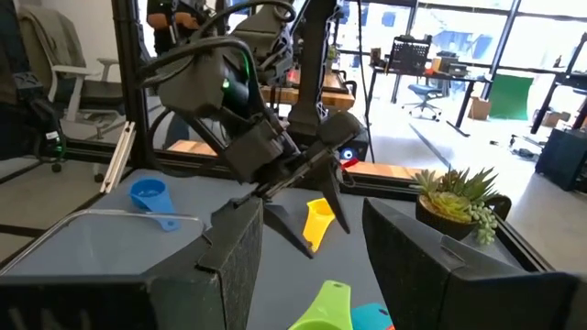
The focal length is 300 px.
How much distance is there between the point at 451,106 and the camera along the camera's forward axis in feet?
13.808

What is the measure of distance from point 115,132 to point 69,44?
0.680m

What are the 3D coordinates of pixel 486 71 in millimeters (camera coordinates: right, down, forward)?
(2640, -1225, 3978)

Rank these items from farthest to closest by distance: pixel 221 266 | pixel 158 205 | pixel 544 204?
pixel 544 204
pixel 158 205
pixel 221 266

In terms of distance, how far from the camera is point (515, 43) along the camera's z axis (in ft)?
12.409

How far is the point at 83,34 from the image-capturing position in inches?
93.48

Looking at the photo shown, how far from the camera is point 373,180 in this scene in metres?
0.670

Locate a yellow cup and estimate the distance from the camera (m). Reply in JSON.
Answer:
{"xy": [315, 220], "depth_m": 0.503}

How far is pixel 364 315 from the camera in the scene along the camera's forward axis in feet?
0.956

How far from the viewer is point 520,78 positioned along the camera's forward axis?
3.789 meters

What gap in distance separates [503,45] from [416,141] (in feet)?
5.860

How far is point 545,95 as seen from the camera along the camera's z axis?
3.499 meters

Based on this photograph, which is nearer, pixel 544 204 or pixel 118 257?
pixel 118 257

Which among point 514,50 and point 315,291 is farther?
point 514,50

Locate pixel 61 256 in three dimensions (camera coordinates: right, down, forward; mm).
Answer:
(-317, 130, 407)

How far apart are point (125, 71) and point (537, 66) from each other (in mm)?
4833

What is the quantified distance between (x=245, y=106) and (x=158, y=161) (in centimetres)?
46.7

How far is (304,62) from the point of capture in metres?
0.541
